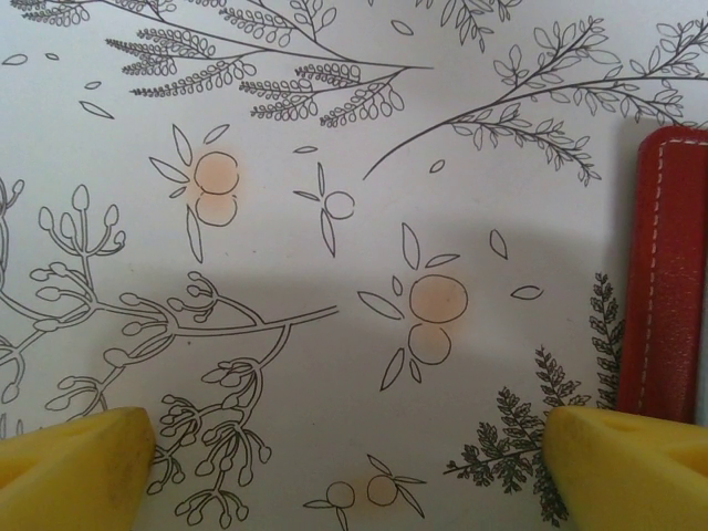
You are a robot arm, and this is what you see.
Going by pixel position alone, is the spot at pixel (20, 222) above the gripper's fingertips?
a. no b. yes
b
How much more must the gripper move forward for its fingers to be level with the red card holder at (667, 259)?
0.01 m
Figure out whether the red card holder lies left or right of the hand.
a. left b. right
b
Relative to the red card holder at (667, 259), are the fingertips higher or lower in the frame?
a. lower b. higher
a
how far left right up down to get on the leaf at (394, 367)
0.01 m right and 0.01 m up
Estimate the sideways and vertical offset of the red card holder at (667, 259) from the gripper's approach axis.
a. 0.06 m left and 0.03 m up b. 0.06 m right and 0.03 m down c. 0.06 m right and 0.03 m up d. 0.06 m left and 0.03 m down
c
